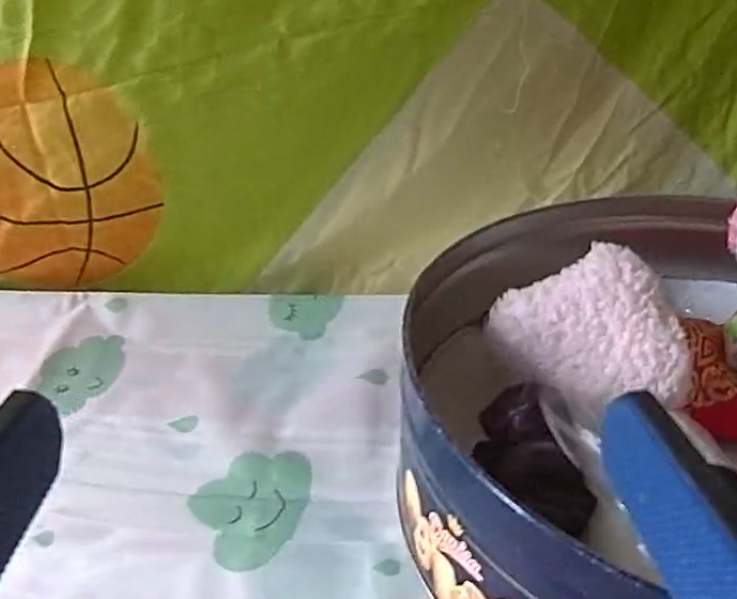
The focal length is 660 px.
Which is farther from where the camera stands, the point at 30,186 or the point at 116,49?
the point at 30,186

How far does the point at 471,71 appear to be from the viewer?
0.31 m

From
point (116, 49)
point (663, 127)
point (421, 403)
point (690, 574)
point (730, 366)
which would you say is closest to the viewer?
point (690, 574)

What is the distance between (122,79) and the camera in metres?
0.29

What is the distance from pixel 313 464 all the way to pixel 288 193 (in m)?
0.15

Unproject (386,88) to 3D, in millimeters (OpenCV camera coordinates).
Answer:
(9, -102, 307)

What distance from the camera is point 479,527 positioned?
0.518ft

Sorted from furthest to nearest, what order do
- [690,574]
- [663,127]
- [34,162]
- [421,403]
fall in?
[663,127]
[34,162]
[421,403]
[690,574]

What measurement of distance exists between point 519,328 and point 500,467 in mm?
67

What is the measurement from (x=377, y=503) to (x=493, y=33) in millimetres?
220

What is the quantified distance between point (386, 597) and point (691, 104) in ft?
0.97

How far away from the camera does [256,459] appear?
260 mm

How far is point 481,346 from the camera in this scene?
0.30 metres

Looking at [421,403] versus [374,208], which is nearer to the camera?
[421,403]

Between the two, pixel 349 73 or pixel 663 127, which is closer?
pixel 349 73

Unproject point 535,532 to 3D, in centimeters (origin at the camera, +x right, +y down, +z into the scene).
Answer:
(3.8, 5.3, 13.9)

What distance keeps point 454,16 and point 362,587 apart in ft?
0.81

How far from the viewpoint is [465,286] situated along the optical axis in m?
0.30

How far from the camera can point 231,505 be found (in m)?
0.24

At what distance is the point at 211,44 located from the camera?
282mm

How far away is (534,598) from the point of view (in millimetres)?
146

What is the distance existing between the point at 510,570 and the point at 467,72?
238mm

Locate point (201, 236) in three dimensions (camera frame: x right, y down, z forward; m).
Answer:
(-0.092, -0.034, 0.353)
